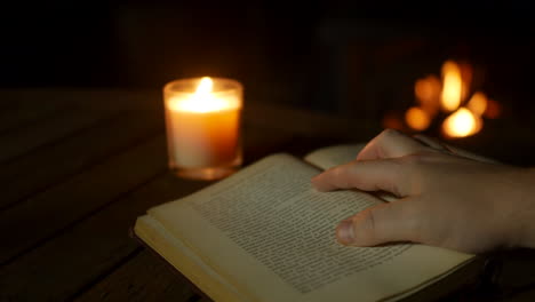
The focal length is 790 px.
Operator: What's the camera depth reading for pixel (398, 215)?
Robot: About 21.1 in.
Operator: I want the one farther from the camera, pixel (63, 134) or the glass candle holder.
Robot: Pixel (63, 134) is more distant.
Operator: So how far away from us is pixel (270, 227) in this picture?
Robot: It's roughly 22.4 in from the lens.
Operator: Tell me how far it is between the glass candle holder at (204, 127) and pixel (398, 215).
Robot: That's roughly 9.0 in.
